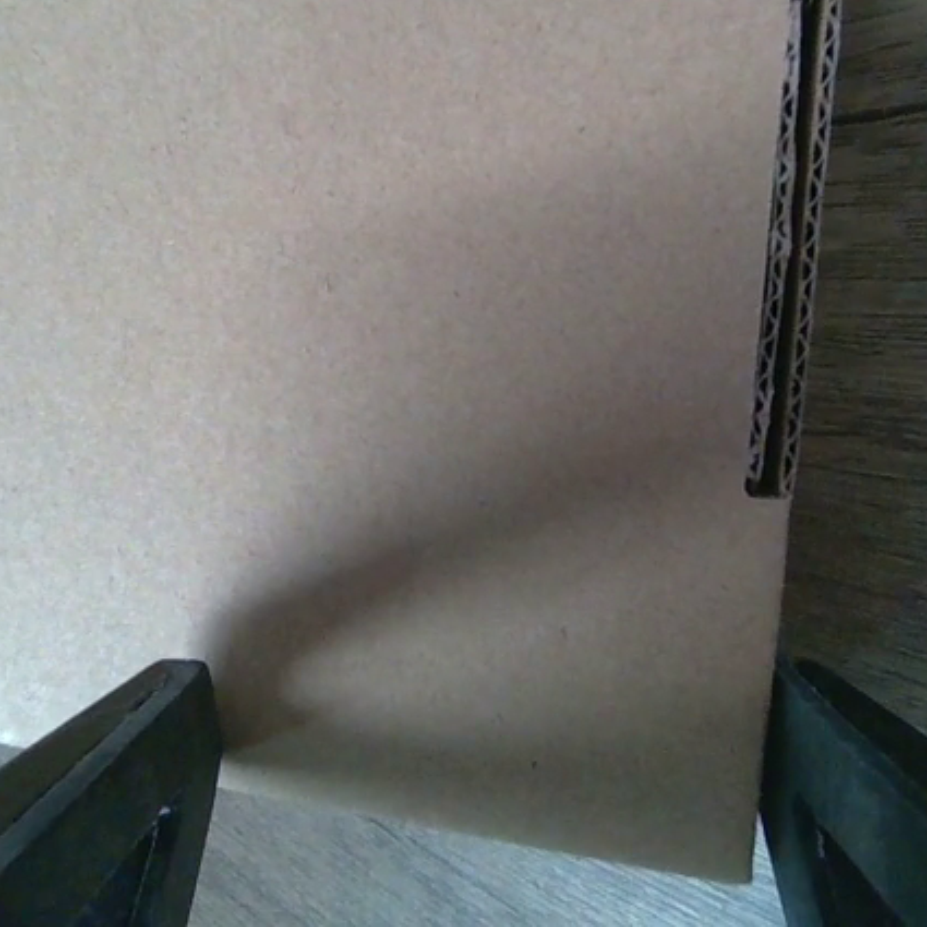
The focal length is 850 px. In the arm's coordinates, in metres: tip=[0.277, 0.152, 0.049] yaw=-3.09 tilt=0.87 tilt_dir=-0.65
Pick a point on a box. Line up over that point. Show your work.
Box: at (280, 260)
Spot straight below the gripper: (485, 710)
Gap right in the picture ≈ -0.013 m
Gap up in the picture ≈ 0.050 m
Picture right, in the arm's axes = (cos(yaw), sin(yaw)) = (cos(-3.09), sin(-3.09)) = (-0.999, -0.052)
Picture up, in the arm's axes = (-sin(yaw), cos(yaw)) = (0.052, -0.999)
Move = gap right * picture right + gap up * picture up = -0.013 * (-0.999, -0.052) + 0.050 * (0.052, -0.999) = (0.016, -0.049) m
New position = tip + move = (0.277, 0.152) + (0.016, -0.049) = (0.293, 0.103) m
Distance to move = sqrt(0.016^2 + (-0.049)^2) = 0.052 m
Lined up to begin with (within 0.02 m)? 0.052 >= 0.02, so no
